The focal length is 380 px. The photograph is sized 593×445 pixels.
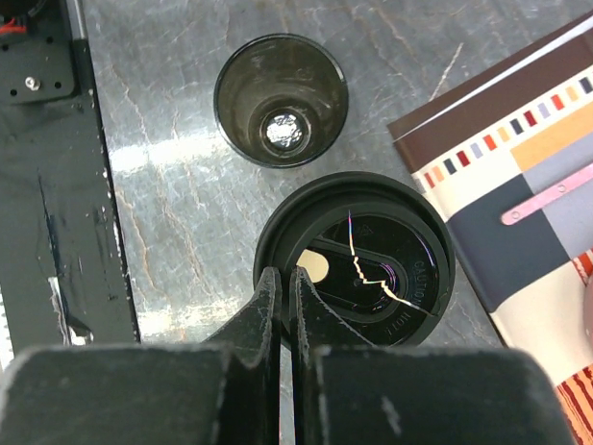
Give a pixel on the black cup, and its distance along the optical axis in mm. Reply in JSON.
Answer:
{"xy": [283, 100], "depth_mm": 335}

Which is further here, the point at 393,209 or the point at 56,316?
the point at 56,316

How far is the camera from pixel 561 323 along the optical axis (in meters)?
0.341

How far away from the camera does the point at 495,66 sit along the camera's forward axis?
0.339 meters

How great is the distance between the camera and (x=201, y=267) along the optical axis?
34.2 centimetres

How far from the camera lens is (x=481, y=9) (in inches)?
13.33

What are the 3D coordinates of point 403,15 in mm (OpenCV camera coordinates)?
(96, -186, 338)

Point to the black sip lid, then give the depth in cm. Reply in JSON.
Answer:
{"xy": [371, 263], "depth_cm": 16.5}

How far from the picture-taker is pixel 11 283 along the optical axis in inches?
13.29

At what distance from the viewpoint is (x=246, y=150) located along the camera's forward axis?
273 millimetres

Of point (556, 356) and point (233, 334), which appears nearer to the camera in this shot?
point (233, 334)

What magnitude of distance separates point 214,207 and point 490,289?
260mm

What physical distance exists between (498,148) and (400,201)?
0.231 m

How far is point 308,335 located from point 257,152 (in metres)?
0.262

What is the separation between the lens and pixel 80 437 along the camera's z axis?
2.9cm

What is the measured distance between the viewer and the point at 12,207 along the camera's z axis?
0.337 metres

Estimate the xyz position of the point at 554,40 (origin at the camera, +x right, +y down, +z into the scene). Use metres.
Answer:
(0.231, -0.163, 0.338)

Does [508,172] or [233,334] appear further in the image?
[508,172]

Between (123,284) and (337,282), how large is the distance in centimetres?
25.0
